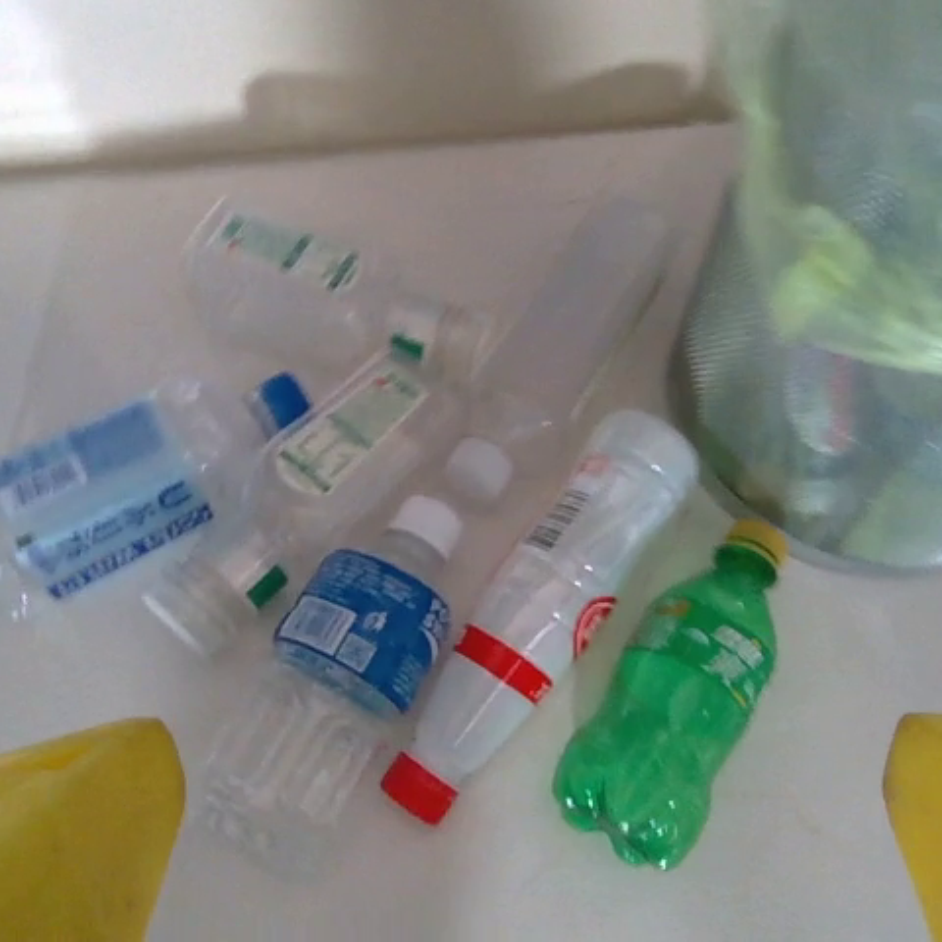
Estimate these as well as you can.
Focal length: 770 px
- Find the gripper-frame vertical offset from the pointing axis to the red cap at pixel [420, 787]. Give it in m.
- Down: 0.175 meters
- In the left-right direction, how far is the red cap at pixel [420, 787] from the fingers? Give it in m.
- Left: 0.042 meters
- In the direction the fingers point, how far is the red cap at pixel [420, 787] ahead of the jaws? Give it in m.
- 0.152 meters
